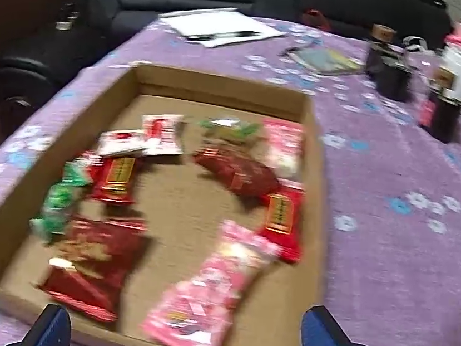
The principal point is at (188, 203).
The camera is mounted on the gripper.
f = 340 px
How is the dark red foil pouch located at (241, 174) positioned relative to the camera? Give its x, y, z in cm, where the axes are x right, y down, z forward.
(4.0, -2.9, 24.4)

Where is the pink packet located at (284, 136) located with respect to the camera? Answer as x, y, z in cm, with axes x right, y down, z forward.
(9.3, -7.3, 30.5)

